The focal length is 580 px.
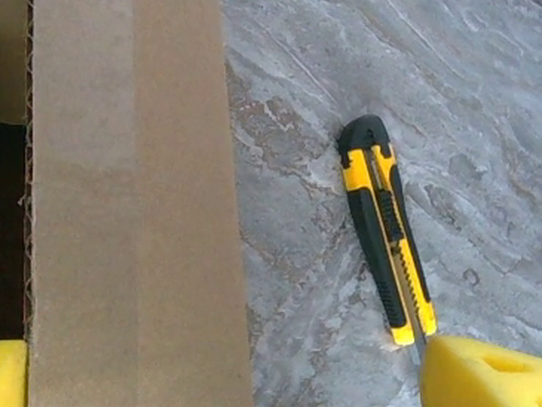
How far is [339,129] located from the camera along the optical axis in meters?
0.387

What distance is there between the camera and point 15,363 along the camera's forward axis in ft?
0.290

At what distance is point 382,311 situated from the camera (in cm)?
37.5

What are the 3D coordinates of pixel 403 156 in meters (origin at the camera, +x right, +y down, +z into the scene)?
(0.091, -0.033, 0.408)

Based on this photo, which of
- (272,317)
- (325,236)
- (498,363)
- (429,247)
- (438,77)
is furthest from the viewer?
(438,77)

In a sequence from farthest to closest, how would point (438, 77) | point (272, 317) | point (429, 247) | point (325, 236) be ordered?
point (438, 77) > point (429, 247) > point (325, 236) > point (272, 317)

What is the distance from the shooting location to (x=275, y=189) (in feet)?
1.164

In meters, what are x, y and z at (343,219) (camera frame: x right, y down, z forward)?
(0.045, 0.009, 0.375)

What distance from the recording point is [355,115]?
396mm

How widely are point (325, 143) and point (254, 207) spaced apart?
0.228 ft

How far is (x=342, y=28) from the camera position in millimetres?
405

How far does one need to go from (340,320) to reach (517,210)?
18.3 cm

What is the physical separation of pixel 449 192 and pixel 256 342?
0.183m

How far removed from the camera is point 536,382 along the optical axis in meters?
0.078

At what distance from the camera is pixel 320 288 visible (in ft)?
1.171

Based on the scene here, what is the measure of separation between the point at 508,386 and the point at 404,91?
0.366m

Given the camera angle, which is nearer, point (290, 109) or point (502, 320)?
point (290, 109)

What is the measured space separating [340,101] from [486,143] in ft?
0.434

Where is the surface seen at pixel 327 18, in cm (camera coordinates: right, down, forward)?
(3.9, -12.9, 40.0)

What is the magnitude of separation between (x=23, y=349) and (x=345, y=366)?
11.25 inches

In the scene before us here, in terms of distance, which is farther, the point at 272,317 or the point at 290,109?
the point at 290,109

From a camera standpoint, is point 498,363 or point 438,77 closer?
point 498,363

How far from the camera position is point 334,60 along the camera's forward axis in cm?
39.6
